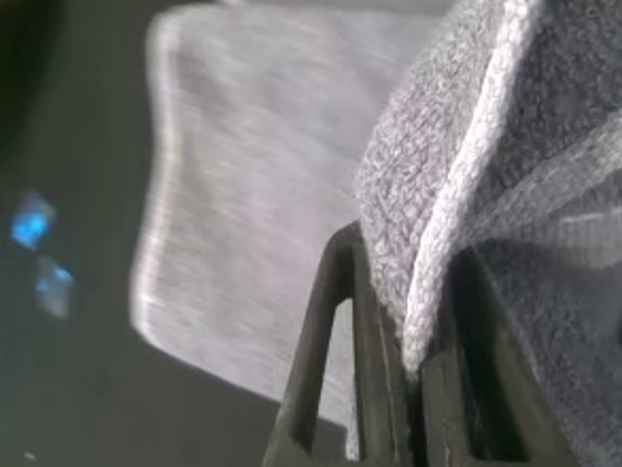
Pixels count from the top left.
Q1. distance from camera to the spot at pixel (270,393), in cm? No need to be exact.
A1. 28 centimetres.

Q2. Looking at this photo, what's the depth of the spot at pixel (361,73), in cm? No need to be exact.
A2. 24 centimetres.

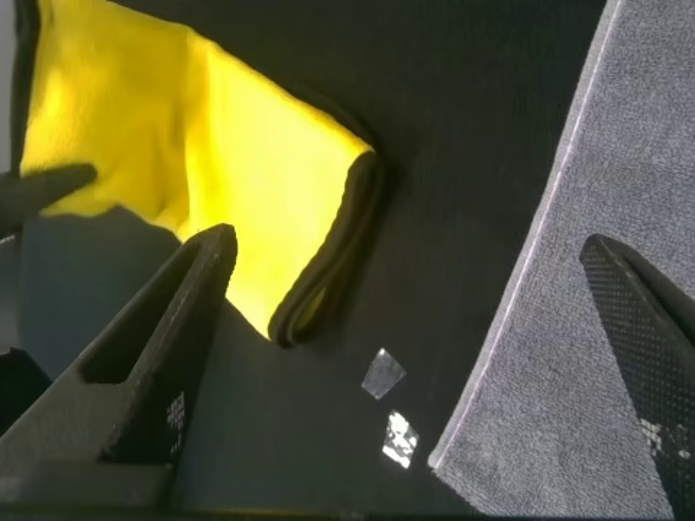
Q3. distance from camera to the spot at pixel (516,298), in cm? No need to be exact.
A3. 21 centimetres.

Q4. Looking at this photo, what's the depth of the spot at pixel (623,407), in cm? No need to be exact.
A4. 18 centimetres.

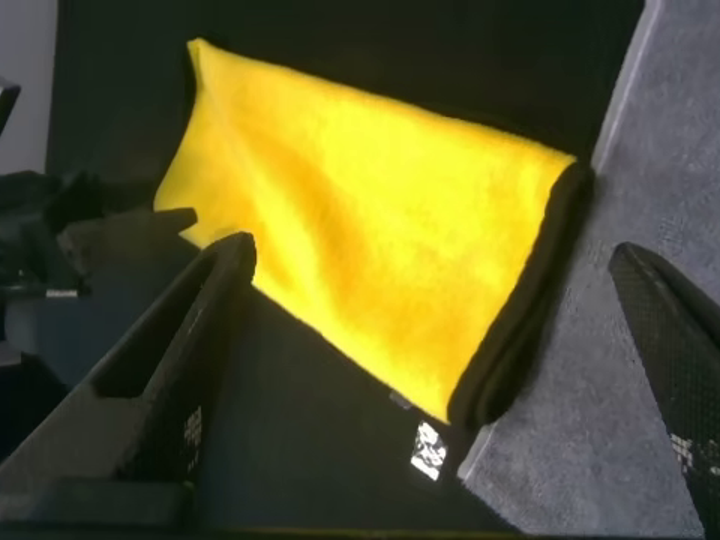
Q5. distance from camera to the spot at pixel (515,438), in cm? No need to be exact.
A5. 22 centimetres.

Q6. Looking at this photo, what's the depth of the spot at pixel (462,219), in cm? No need to be exact.
A6. 23 centimetres.

